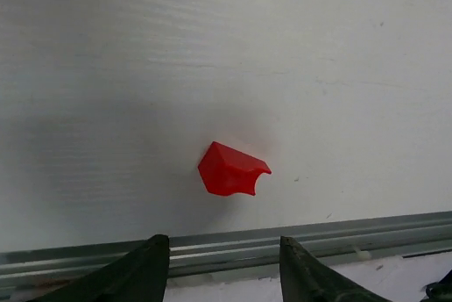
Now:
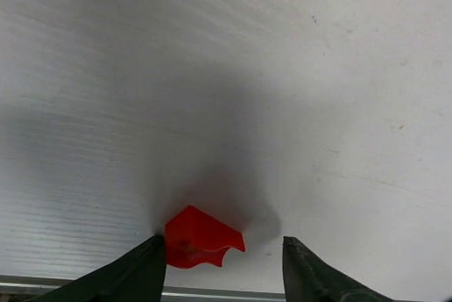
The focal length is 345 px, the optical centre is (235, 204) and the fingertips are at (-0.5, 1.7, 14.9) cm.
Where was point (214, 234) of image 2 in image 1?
[241, 164]
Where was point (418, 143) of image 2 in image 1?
[399, 35]
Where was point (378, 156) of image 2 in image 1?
[370, 57]
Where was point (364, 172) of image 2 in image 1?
[361, 76]
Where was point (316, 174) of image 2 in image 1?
[321, 86]
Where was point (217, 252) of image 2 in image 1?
[248, 180]
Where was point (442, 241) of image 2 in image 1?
[445, 137]
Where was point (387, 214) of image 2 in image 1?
[390, 116]
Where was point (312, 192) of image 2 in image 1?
[319, 106]
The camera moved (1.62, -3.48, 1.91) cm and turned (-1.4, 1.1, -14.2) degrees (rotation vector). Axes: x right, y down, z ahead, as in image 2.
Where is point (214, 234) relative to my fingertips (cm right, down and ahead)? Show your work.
In image 1: (241, 164)
Lens distortion: small
With the camera's turn undone = (241, 164) rotated by (1.4, -1.1, 14.2) degrees = (245, 157)
Disparity in y = 157 - 234 = -77 px
Pixels from centre = 157 - 204 = -47 px
Depth = (focal length * move down - pixels from centre * move ahead) / disparity = (345 * (-3.48) - (-47) * 1.91) / (-77) = (-1200.6 - (-89.77)) / (-77) = -1110.83 / (-77) = 14.4 cm
Right of the camera = (x - centre x) * depth / focal length = (214 - 235) * 14.4 / 345 = -0.9 cm
Down from the camera = (y - centre y) * depth / focal length = (234 - 204) * 14.4 / 345 = 1.3 cm
Offset = (right, down, depth) - fingertips = (-0.9, 1.3, 14.4) - (-0.5, 1.7, 14.9) = (-0.4, -0.4, -0.5) cm
Would closing now pinch that exact spot? yes
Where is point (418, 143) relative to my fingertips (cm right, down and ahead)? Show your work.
In image 1: (399, 35)
Lens distortion: small
With the camera's turn undone = (399, 35) rotated by (1.4, -1.1, 14.2) degrees = (430, 71)
Disparity in y = 71 - 143 = -72 px
Pixels from centre = 71 - 204 = -133 px
Depth = (focal length * move down - pixels from centre * move ahead) / disparity = (345 * (-3.48) - (-133) * 1.91) / (-72) = (-1200.6 - (-254.03)) / (-72) = -946.57 / (-72) = 13.1 cm
Right of the camera = (x - centre x) * depth / focal length = (418 - 235) * 13.1 / 345 = 6.9 cm
Down from the camera = (y - centre y) * depth / focal length = (143 - 204) * 13.1 / 345 = -2.3 cm
Offset = (right, down, depth) - fingertips = (6.9, -2.3, 13.1) - (-0.5, 1.7, 14.9) = (7.4, -4.0, -1.8) cm
Would closing now pinch that exact spot? no
